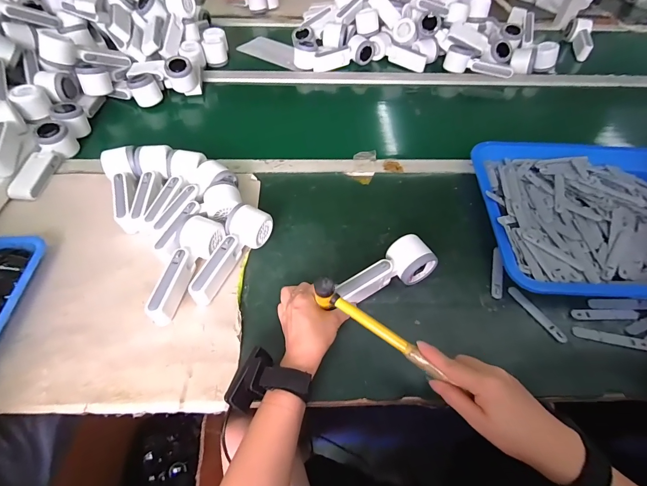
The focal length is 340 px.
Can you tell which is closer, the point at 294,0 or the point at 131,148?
the point at 131,148

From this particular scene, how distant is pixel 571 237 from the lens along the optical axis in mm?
533

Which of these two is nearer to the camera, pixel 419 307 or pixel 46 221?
pixel 419 307

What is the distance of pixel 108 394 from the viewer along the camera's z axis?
0.402 meters

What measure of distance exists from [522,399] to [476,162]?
0.435 meters

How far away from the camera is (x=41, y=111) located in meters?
0.667

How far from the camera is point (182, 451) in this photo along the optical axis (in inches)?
33.77

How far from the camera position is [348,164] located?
671 mm

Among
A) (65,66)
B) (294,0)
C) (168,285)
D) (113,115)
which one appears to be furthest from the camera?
(294,0)

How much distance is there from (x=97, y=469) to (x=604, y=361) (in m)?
0.950

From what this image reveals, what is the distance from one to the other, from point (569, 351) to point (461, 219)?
0.810 ft

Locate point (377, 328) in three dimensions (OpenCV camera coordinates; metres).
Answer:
(0.064, 0.101, 0.395)

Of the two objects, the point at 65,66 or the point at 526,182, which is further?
the point at 65,66

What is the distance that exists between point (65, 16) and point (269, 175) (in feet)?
2.239

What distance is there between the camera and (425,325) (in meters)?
0.477

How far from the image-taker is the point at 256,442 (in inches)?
12.91

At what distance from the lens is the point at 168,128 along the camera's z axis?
33.36 inches

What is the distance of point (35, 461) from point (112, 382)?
0.874 ft

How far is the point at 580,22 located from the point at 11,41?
1453 mm

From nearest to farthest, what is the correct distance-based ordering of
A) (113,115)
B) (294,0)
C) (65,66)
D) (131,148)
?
1. (131,148)
2. (65,66)
3. (113,115)
4. (294,0)

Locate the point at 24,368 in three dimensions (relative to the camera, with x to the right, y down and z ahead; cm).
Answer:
(-37.9, 15.9, 42.1)

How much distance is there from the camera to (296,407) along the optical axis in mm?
356

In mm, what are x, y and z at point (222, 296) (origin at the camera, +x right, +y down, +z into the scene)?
(-146, 77, 485)
